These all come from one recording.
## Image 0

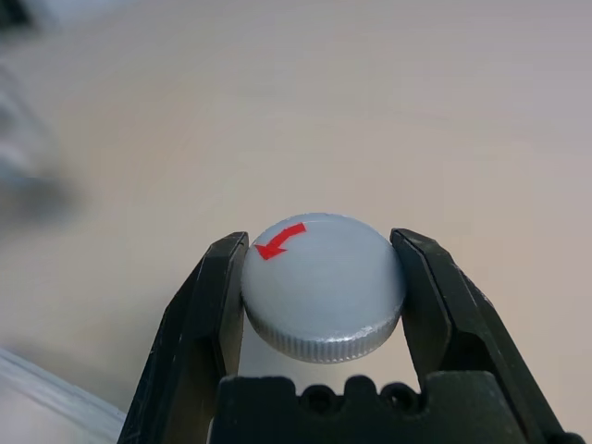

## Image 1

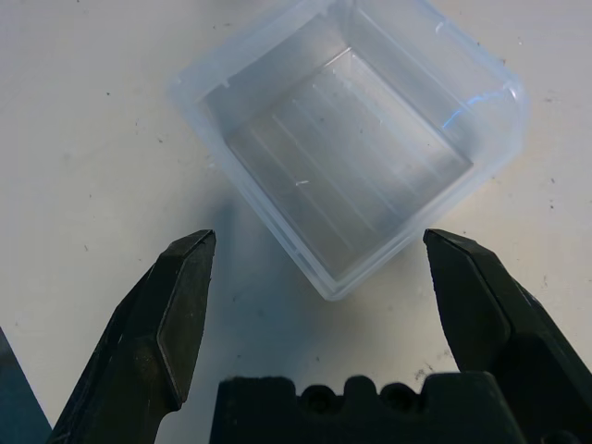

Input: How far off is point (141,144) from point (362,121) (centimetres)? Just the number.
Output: 11.8
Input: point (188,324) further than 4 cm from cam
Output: Yes
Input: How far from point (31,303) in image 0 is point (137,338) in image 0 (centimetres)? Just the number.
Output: 9.3
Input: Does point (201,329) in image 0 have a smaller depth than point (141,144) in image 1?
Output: Yes
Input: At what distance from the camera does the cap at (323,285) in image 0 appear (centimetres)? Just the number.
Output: 10.7
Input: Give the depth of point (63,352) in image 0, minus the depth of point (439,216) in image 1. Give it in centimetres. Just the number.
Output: 5.5
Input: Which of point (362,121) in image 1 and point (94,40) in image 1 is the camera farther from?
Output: point (94,40) in image 1
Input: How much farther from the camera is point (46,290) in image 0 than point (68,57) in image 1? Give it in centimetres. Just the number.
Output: 4.0
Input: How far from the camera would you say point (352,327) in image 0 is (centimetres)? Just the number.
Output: 9.8
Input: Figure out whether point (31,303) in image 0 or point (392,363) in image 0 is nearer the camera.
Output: point (392,363) in image 0
